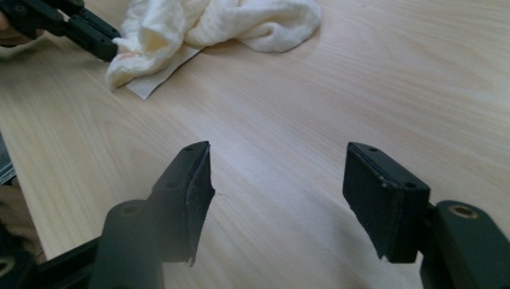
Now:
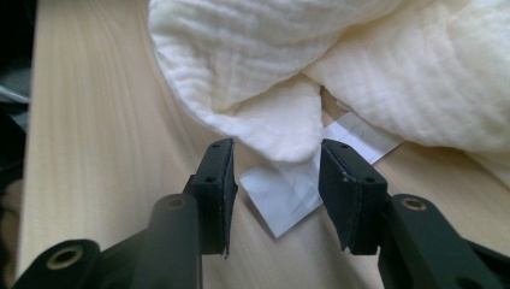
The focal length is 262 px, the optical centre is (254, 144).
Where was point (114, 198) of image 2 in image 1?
[64, 125]
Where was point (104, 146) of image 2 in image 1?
[50, 107]
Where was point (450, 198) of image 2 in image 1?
[238, 61]
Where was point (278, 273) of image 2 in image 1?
[157, 118]
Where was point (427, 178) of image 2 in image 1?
[228, 57]
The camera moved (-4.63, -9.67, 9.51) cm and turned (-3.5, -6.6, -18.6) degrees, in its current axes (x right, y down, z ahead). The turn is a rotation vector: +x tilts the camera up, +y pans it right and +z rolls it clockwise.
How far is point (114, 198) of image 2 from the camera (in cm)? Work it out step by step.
Same point in image 1: (64, 125)
Lens distortion: small
Corrected for the turn = (64, 125) rotated by (3.5, 6.6, 18.6) degrees = (121, 59)
Shift in y = 59 - 198 = -139 px
Pixels from centre = 59 - 144 = -85 px
Depth = (focal length * move down - pixels from centre * move ahead) / shift = (262 * (-9.67) - (-85) * 9.51) / (-139) = (-2533.54 - (-808.35)) / (-139) = -1725.19 / (-139) = 12.4 cm
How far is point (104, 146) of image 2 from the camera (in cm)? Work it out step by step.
Same point in image 1: (50, 107)
Lens distortion: small
Corrected for the turn = (50, 107) rotated by (3.5, 6.6, 18.6) degrees = (114, 39)
Shift in y = 39 - 146 = -107 px
Pixels from centre = 39 - 144 = -105 px
Depth = (focal length * move down - pixels from centre * move ahead) / shift = (262 * (-9.67) - (-105) * 9.51) / (-107) = (-2533.54 - (-998.55)) / (-107) = -1534.99 / (-107) = 14.3 cm
